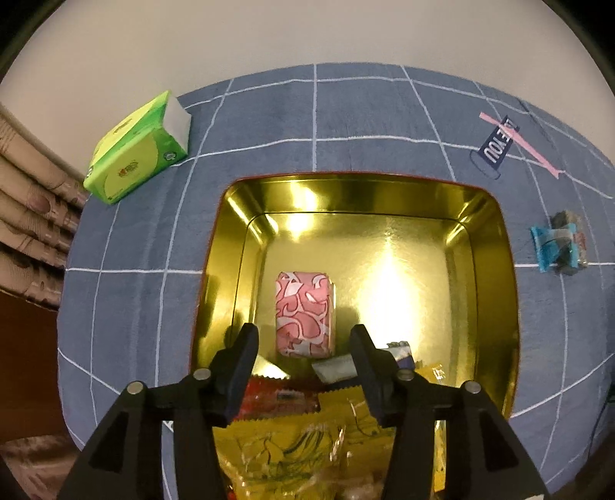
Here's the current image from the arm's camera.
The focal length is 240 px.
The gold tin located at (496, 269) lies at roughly 0.11 m from the camera.
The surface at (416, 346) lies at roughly 0.14 m from the camera.
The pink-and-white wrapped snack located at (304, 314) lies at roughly 0.13 m from the camera.
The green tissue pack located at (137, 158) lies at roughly 0.19 m from the camera.
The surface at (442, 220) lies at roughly 0.16 m from the camera.
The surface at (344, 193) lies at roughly 0.14 m from the camera.
